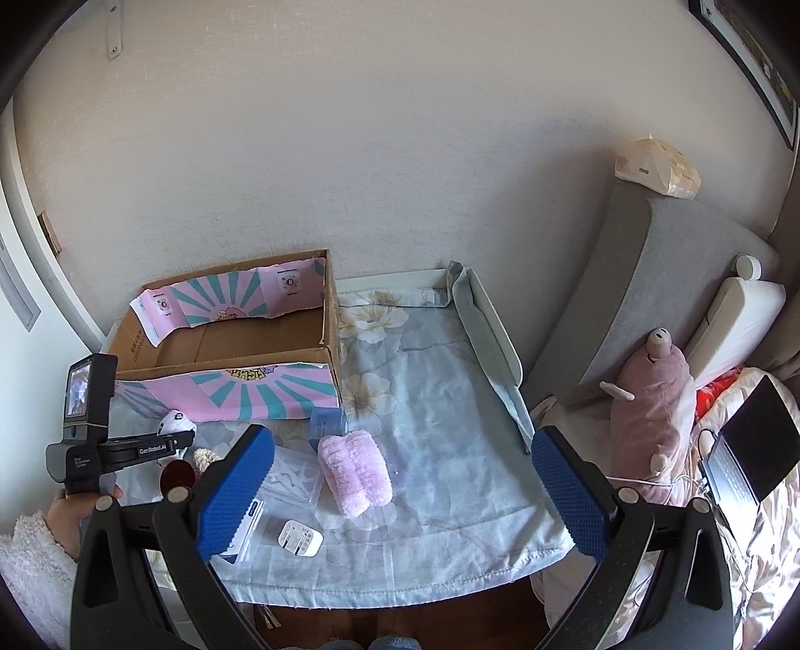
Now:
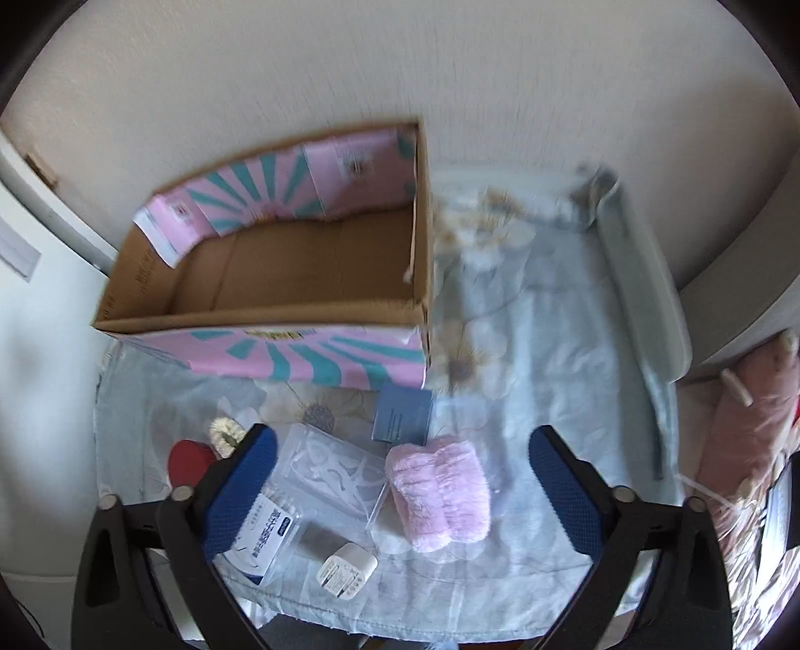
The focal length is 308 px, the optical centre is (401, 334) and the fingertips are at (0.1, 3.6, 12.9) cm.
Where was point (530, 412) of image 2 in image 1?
[410, 422]
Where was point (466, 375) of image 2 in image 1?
[365, 404]
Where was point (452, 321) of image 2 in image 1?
[354, 375]
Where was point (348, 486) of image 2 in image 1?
[296, 482]
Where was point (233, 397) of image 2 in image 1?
[210, 437]
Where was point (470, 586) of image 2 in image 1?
[395, 546]
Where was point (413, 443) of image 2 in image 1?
[333, 435]
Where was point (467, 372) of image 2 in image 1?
[365, 402]
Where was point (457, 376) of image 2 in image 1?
[359, 406]
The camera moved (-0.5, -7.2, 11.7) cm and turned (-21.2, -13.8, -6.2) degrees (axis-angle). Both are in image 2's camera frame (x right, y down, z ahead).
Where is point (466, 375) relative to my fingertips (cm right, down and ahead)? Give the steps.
Same point in image 1: (365, 404)
Lens distortion: small
Corrected for the turn = (365, 404) rotated by (21.2, 13.8, 6.2) degrees = (439, 288)
Parallax in y = 288 - 375 = -87 px
Pixels from centre = 288 - 334 = -46 px
Depth = (focal length × move down - pixels from centre × move ahead) / parallax = (308 × (-7.2) - (-46) × 11.7) / (-87) = (-2217.6 - (-538.2)) / (-87) = -1679.4 / (-87) = 19.3 cm
Right of the camera = (x - centre x) × depth / focal length = (466 - 401) × 19.3 / 308 = 4.1 cm
Down from the camera = (y - centre y) × depth / focal length = (375 - 334) × 19.3 / 308 = 2.6 cm
From the fingertips = (right, down, depth) - fingertips = (4.1, 2.6, 19.3) - (0.1, 3.6, 12.9) = (4.0, -1.0, 6.4) cm
Between the fingers? no
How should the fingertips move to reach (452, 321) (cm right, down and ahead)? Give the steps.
Same point in image 1: (354, 375)
Lens distortion: small
Corrected for the turn = (354, 375) rotated by (21.2, 13.8, 6.2) degrees = (431, 258)
Parallax in y = 258 - 321 = -63 px
Pixels from centre = 258 - 334 = -76 px
Depth = (focal length × move down - pixels from centre × move ahead) / parallax = (308 × (-7.2) - (-76) × 11.7) / (-63) = (-2217.6 - (-889.2)) / (-63) = -1328.4 / (-63) = 21.1 cm
Right of the camera = (x - centre x) × depth / focal length = (452 - 401) × 21.1 / 308 = 3.5 cm
Down from the camera = (y - centre y) × depth / focal length = (321 - 334) × 21.1 / 308 = -0.9 cm
From the fingertips = (right, down, depth) - fingertips = (3.5, -0.9, 21.1) - (0.1, 3.6, 12.9) = (3.4, -4.5, 8.2) cm
Between the fingers? no
